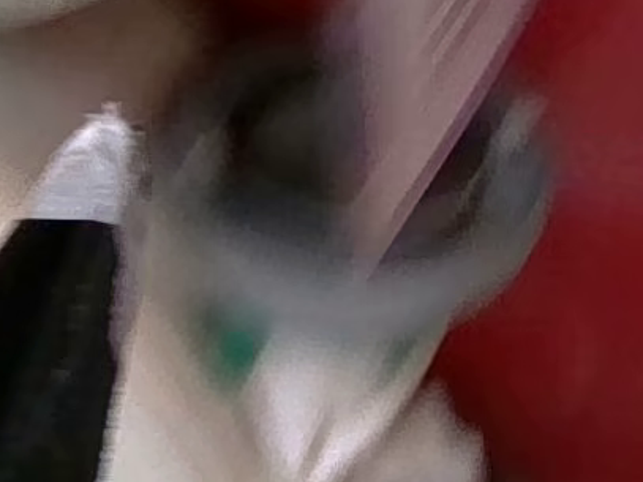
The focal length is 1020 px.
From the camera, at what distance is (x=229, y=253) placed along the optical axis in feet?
0.820

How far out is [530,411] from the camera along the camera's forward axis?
429mm

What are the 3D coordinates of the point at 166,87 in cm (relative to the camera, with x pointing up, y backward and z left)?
(4.2, -28.6, 4.2)

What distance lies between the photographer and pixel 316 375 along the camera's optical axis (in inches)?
11.64

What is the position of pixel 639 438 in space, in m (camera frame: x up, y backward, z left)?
(-0.080, -0.416, -0.129)

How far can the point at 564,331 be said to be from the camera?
1.273 feet

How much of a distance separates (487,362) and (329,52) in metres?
0.179

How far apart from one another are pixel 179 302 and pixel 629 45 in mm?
146

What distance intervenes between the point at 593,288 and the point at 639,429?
0.263ft

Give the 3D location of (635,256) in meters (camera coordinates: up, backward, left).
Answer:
(-0.006, -0.349, -0.108)

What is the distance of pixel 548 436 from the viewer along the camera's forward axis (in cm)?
43.6

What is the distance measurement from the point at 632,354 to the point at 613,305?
0.027m

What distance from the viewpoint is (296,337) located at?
288 mm

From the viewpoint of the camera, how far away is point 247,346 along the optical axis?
11.71 inches

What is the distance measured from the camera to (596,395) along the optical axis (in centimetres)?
40.9

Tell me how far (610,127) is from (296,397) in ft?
0.415

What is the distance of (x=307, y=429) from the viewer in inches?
12.14
